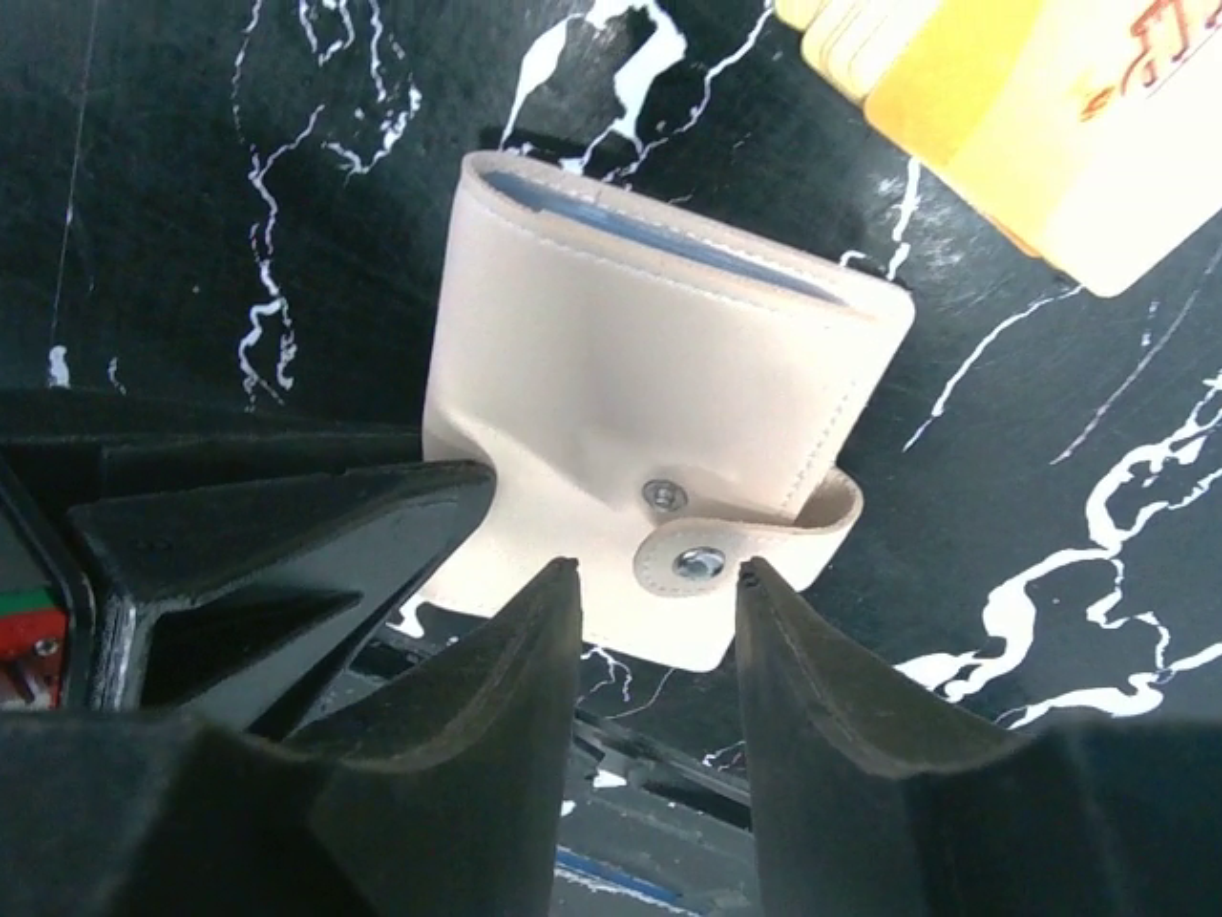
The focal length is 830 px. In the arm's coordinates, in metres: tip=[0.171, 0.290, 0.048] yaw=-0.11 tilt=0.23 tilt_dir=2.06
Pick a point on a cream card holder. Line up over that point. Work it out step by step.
Cream card holder: at (661, 352)
Spot straight below the gripper: (662, 534)
Offset right in the picture ≈ -0.002 m
Offset up in the picture ≈ 0.034 m
Picture right, in the arm's axes = (cos(yaw), sin(yaw)) = (cos(-0.11), sin(-0.11)) = (0.994, -0.110)
Picture up, in the arm's axes = (-sin(yaw), cos(yaw)) = (0.110, 0.994)
Move = offset right * picture right + offset up * picture up = -0.002 * (0.994, -0.110) + 0.034 * (0.110, 0.994) = (0.002, 0.034) m
Target = tip + move = (0.171, 0.290) + (0.002, 0.034) = (0.173, 0.324) m
Length of the move = sqrt(0.002^2 + 0.034^2) = 0.034 m
Lined up before moving (within 0.02 m)? 0.034 >= 0.02, so no
